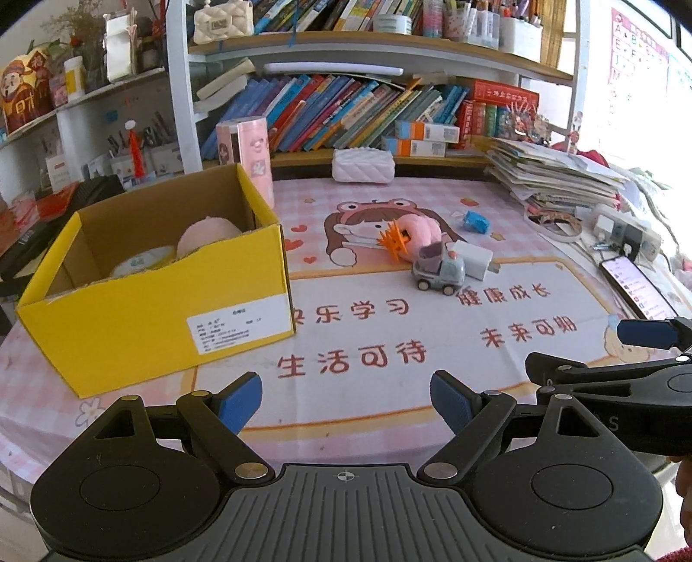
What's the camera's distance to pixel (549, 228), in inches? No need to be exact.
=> 20 in.
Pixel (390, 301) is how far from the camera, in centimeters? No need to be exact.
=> 34 cm.
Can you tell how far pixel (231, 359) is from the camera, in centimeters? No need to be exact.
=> 28 cm.
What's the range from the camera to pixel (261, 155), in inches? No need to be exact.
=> 18 in.
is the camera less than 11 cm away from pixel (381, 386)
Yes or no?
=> No.
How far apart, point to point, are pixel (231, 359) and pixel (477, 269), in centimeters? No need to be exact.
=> 29 cm.
